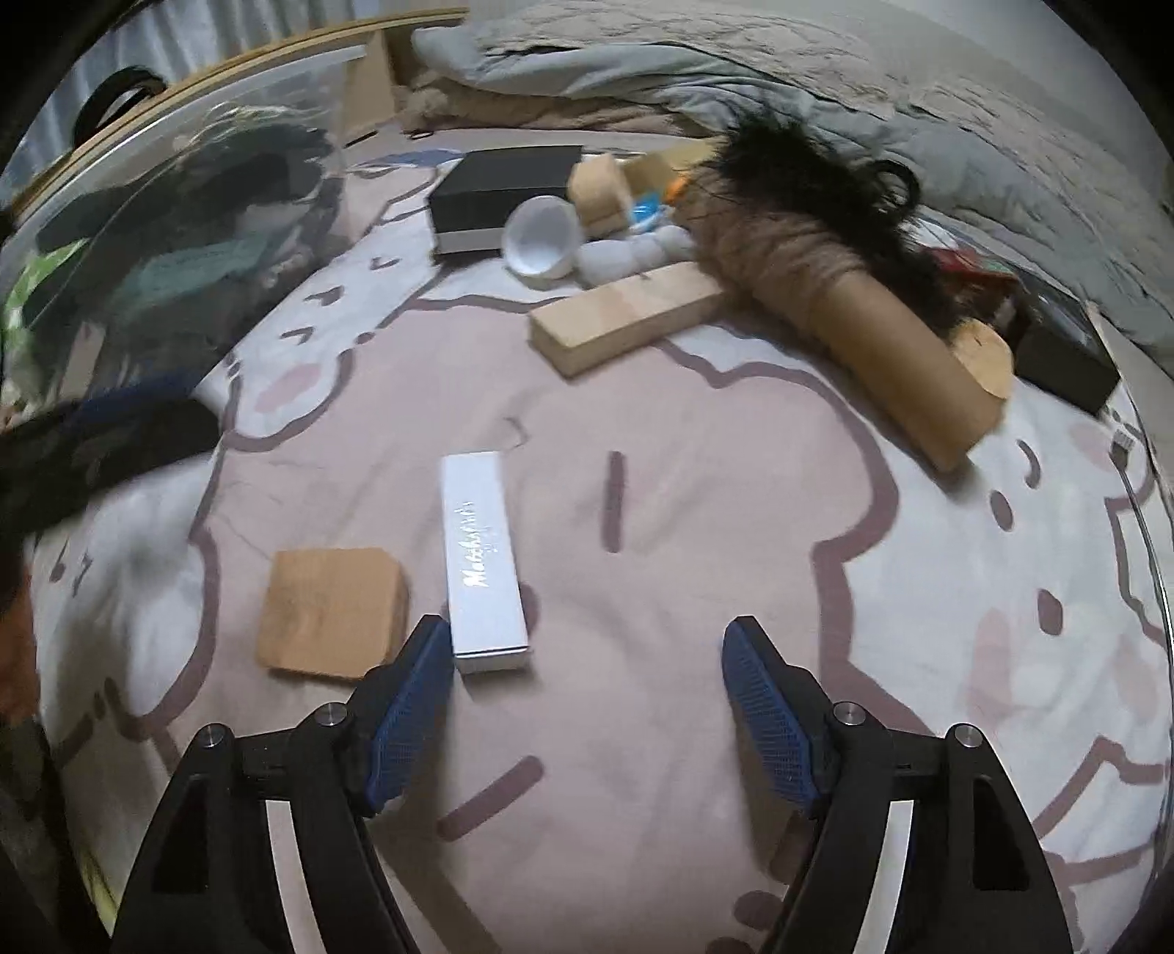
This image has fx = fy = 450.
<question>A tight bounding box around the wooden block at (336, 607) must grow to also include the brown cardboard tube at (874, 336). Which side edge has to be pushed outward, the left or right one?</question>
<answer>right</answer>
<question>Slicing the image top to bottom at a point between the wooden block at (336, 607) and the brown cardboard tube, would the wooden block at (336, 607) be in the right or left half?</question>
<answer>left</answer>
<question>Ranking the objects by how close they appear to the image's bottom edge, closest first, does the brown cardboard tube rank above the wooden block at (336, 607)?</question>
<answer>no</answer>
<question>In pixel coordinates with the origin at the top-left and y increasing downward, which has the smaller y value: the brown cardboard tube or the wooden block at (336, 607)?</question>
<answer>the brown cardboard tube</answer>
